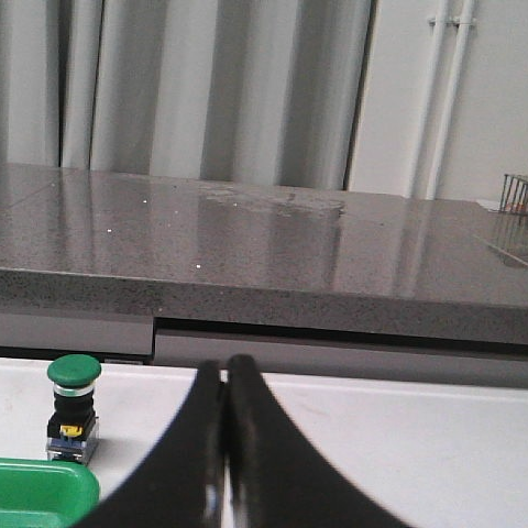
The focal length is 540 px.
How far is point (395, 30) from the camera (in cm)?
107.3
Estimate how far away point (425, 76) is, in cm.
108.9
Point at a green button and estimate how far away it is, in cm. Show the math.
Location: (76, 369)
Endpoints: (47, 370), (100, 370)
Span in pixels = 100 - 47 = 53 px
Real span ~ 3.7 cm
Depth = focal length * real span / span in pixels = 540 * 3.7 / 53 = 37.7 cm
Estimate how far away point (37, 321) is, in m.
0.55
